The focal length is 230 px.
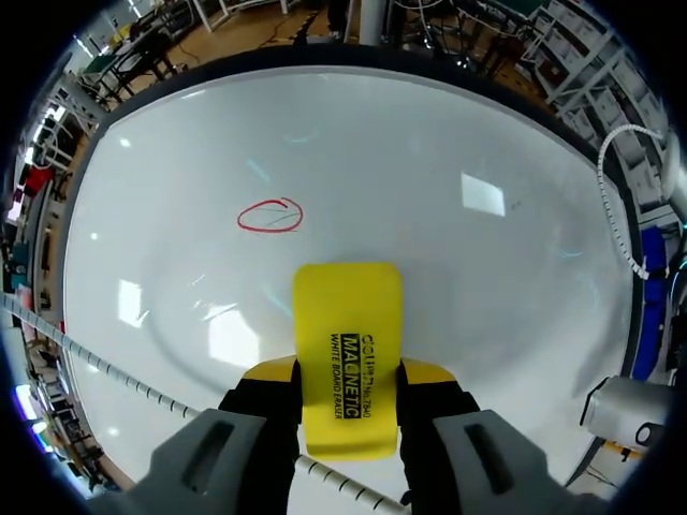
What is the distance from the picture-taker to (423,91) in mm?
143

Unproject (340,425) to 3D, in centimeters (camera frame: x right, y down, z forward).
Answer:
(-0.4, 7.5, 8.4)

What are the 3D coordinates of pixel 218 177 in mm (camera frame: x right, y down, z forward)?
(-92, -60, 132)

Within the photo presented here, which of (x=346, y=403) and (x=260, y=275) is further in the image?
(x=260, y=275)

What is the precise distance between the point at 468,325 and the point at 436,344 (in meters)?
0.024

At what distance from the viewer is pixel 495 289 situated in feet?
0.410

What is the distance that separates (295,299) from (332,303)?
0.015m

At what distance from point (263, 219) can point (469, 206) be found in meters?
0.132

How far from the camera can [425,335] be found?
122mm

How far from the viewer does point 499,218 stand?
13.0 centimetres

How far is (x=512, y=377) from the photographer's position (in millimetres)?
118

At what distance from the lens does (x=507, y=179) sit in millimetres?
134

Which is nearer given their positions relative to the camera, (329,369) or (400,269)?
(329,369)

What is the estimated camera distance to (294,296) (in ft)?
0.302

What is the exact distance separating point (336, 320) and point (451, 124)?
0.163 meters

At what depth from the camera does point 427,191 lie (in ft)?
0.432

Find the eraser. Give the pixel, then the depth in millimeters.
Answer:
(348, 342), 89 millimeters

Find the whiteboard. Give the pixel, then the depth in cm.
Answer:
(483,300), 12.4 cm
